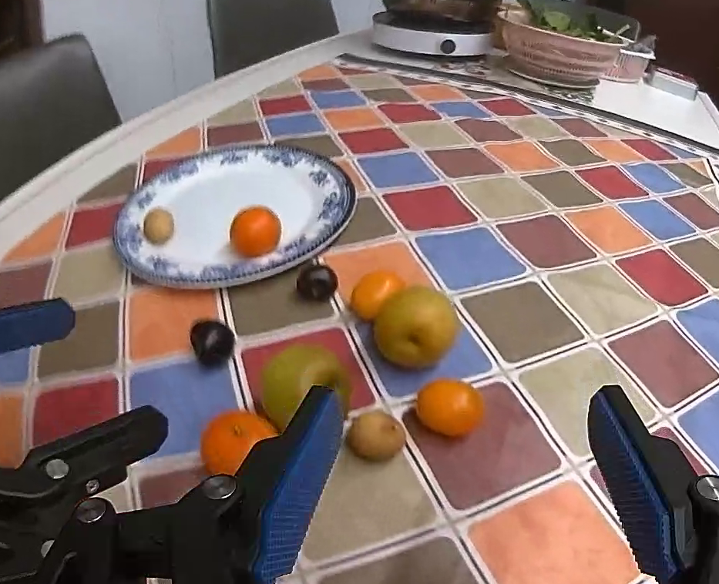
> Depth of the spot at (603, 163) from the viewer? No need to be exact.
Around 504 mm.
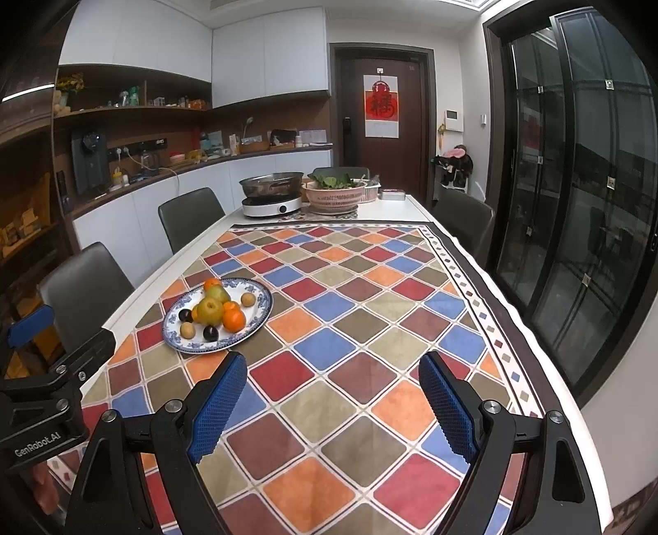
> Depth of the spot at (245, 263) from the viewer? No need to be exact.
Around 611 mm.
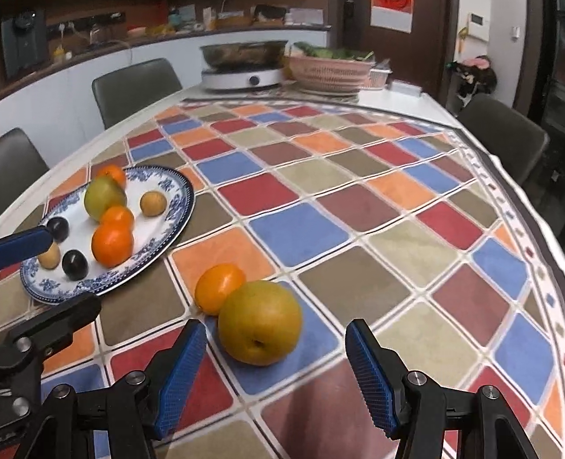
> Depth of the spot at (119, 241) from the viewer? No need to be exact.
Around 196 mm.
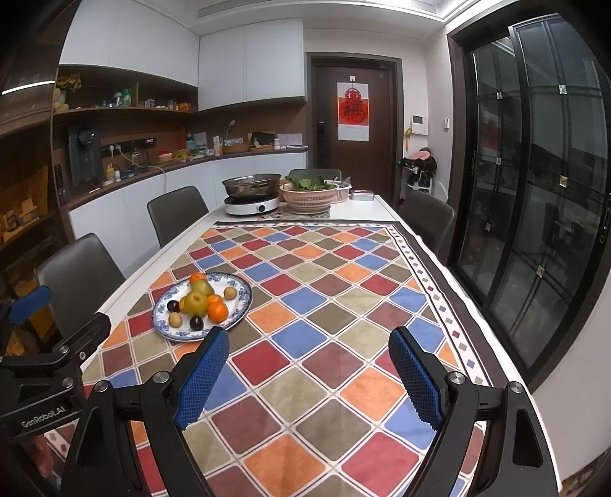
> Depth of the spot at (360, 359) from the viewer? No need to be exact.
Around 328 mm.
